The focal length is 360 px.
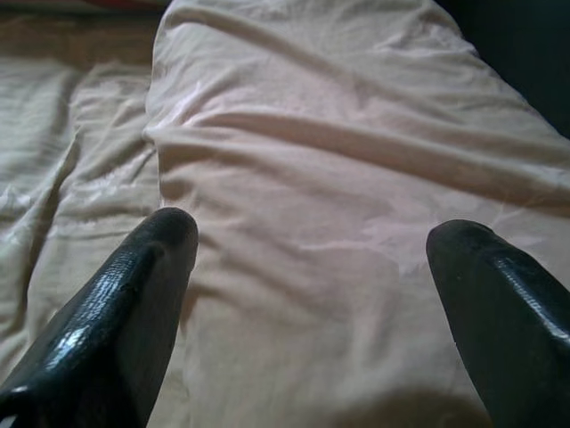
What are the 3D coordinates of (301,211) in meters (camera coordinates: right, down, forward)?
(0.009, -0.002, 0.253)

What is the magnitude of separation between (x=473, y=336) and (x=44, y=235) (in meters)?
0.382

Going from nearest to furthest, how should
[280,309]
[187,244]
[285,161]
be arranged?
[187,244] < [280,309] < [285,161]

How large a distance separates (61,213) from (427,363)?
35.7cm

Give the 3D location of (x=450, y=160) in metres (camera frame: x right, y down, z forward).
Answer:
(0.126, -0.041, 0.280)

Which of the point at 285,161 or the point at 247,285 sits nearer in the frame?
the point at 247,285

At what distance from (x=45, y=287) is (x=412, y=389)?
308mm

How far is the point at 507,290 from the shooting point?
0.225ft

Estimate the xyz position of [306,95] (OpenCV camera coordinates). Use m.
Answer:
(0.018, -0.111, 0.338)

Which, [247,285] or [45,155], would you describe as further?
[45,155]

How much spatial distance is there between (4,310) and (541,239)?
417mm

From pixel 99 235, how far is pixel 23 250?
0.065 meters

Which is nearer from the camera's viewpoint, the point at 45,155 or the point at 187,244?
the point at 187,244

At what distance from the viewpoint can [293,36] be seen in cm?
40.8

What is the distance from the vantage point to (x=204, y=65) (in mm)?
375

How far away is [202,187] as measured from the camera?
274 millimetres

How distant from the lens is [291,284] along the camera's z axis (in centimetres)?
21.9

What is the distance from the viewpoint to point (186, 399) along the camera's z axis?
0.264 m

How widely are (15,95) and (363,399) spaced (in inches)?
21.31

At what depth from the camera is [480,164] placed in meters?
0.278

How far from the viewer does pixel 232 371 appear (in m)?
0.199

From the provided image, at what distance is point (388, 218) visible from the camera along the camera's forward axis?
0.252m

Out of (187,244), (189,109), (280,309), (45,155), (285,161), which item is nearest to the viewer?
(187,244)
